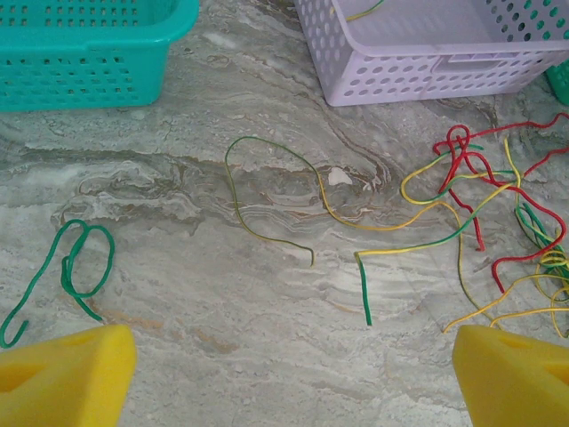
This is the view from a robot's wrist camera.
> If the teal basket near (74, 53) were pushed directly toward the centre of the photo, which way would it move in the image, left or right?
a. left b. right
b
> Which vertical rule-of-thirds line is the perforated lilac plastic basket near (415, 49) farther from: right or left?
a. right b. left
b
